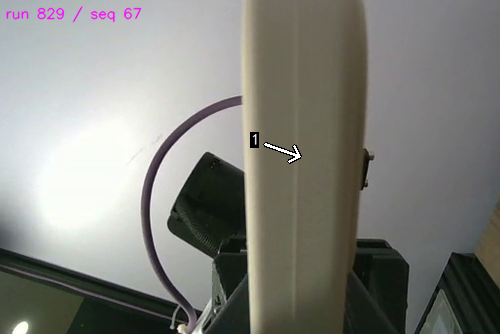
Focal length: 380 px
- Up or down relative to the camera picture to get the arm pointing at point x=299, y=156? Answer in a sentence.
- Go up.
